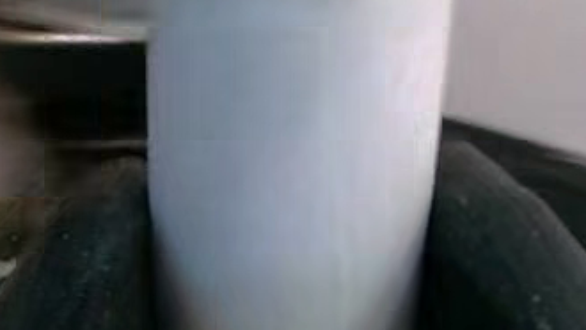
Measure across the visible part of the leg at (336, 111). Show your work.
Actual span ≈ 3.1 cm
Opposite edges: (147, 110), (439, 112)
Apparent span = √((439 - 147)² + (112 - 110)²) = 292 px
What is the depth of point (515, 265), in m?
0.066
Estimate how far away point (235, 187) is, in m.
0.070
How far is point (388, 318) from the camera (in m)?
0.075
